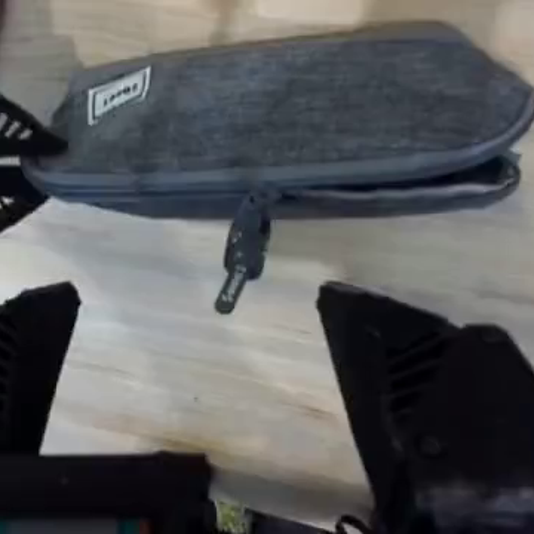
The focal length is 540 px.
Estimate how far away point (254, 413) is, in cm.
39.2
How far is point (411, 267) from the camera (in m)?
0.317
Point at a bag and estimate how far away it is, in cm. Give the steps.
Pixel: (362, 123)
Edge pixels: (63, 200), (514, 141)
Size in pixels = √((514 − 63)² + (200 − 141)²) = 455 px
Real size ≈ 18.8 cm
Depth = focal length × real size / size in pixels = 540 × 18.8 / 455 = 22.3 cm
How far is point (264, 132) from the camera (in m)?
0.221
